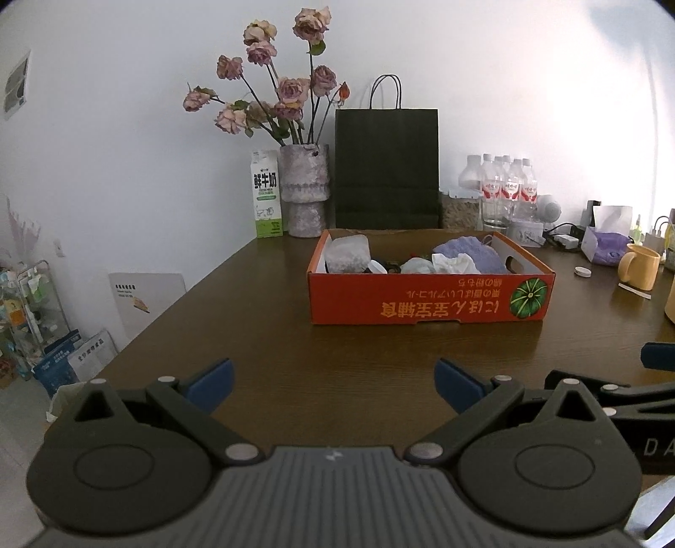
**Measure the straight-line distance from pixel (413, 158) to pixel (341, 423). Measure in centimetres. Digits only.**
63.8

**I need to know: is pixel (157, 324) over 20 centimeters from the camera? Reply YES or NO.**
YES.

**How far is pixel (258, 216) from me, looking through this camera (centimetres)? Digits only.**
82.4

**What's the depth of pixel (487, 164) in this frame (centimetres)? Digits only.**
75.0

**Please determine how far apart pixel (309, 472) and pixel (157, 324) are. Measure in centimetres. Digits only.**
45.0

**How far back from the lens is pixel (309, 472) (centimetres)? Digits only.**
5.3

